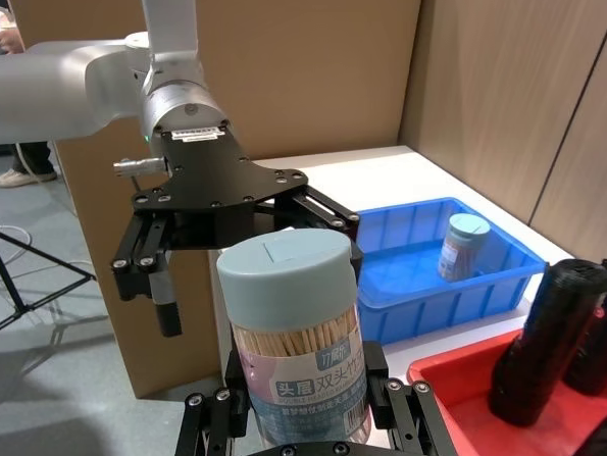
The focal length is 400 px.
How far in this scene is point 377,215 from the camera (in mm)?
547

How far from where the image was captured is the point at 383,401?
0.135m

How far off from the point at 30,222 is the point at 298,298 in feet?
6.867

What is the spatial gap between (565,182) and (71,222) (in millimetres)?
1866

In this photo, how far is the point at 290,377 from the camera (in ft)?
0.398

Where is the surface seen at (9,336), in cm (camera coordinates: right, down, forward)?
(-92.7, 34.1, 123.5)

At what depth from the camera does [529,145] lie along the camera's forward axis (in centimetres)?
64.0

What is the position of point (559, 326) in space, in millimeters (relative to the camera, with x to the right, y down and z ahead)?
(193, 75, 302)

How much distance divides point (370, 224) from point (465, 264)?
13.1cm

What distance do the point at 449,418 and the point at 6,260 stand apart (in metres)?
1.781

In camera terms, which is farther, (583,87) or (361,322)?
(583,87)

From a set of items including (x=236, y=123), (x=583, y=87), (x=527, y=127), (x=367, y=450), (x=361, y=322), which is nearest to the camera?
(x=367, y=450)

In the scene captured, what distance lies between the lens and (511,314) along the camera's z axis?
0.485 metres

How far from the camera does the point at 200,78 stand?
28.6cm

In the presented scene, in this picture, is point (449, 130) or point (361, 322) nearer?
point (361, 322)

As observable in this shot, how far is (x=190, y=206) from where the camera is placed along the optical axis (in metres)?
0.183

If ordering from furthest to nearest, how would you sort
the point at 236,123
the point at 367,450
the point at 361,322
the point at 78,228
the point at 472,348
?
the point at 78,228
the point at 236,123
the point at 361,322
the point at 472,348
the point at 367,450

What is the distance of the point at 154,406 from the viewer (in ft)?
3.392

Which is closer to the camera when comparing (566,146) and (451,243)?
(451,243)

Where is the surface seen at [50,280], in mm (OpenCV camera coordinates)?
(-925, 190, 1441)

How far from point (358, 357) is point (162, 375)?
1044 millimetres

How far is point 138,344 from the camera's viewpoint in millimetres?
950

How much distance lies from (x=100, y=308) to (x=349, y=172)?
3.291ft
